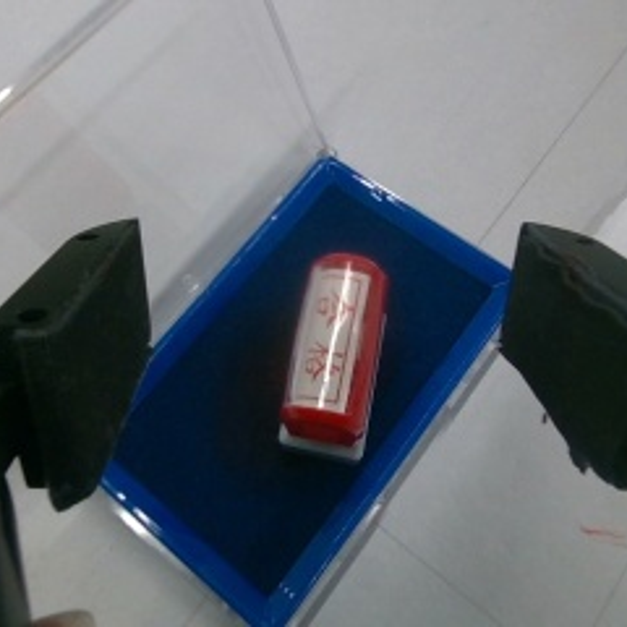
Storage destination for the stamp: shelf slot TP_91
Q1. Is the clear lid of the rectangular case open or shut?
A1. Open.

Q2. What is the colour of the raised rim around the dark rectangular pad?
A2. Blue.

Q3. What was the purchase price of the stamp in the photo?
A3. The photo cannot show this.

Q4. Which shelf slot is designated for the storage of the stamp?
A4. The stamp is to be stored in shelf slot TP_91.

Q5. Which one is closer up, the shallow blue-lined box at [220, 458] or the red cylindrical stamp at [333, 356]? Tell me briefly.
A5. It looks like the red cylindrical stamp is nearer.

Q6. Please, the length of the red cylindrical stamp at [333, 356]? Tell me briefly.
A6. 5.4 cm, roughly.

Q7. With the gripper opened to 1 cm, will the red cylindrical stamp at [333, 356] fit between the fingers?
A7. No.

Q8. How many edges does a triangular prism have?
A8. Nine edges.

